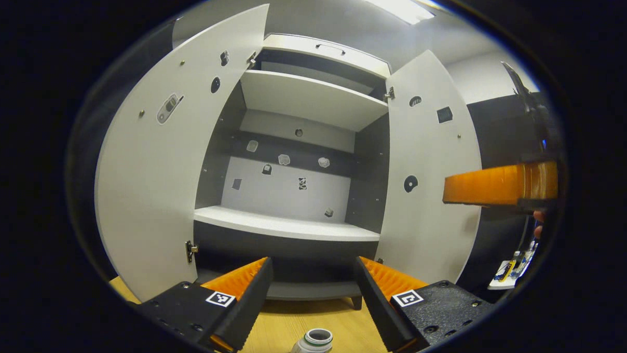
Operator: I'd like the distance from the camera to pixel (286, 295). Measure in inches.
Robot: I'd estimate 12.8 inches.
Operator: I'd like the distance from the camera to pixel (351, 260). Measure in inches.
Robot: I'd estimate 19.8 inches.
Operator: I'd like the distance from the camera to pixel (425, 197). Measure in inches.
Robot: I'd estimate 11.1 inches.
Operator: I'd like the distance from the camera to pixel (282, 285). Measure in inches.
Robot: I'd estimate 14.7 inches.
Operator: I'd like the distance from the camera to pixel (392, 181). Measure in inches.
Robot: I'd estimate 15.8 inches.
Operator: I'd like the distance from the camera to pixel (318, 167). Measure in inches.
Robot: I'd estimate 25.6 inches.
